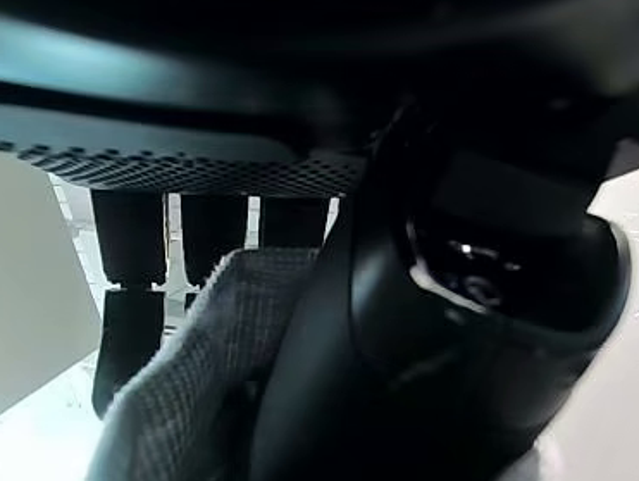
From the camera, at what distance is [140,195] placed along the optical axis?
117 millimetres

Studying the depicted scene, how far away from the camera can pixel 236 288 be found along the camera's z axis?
0.278 feet

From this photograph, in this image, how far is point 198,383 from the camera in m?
0.078

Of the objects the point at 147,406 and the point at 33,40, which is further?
the point at 147,406

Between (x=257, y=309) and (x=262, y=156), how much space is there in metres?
0.027

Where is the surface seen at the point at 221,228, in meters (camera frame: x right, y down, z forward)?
(-0.025, -0.003, 0.128)

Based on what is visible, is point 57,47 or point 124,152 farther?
point 124,152

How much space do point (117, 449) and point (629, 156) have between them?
75 mm

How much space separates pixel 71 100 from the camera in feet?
0.186

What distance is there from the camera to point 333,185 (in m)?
0.083

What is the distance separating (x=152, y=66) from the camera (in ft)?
0.171

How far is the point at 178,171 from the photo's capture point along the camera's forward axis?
79 millimetres

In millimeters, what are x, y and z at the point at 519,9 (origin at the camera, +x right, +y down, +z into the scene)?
(17, -20, 50)

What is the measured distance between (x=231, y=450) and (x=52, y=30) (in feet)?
0.207

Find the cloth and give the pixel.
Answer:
(164,442)

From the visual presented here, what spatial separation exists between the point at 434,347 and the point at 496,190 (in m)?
0.019

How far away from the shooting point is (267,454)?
0.067m
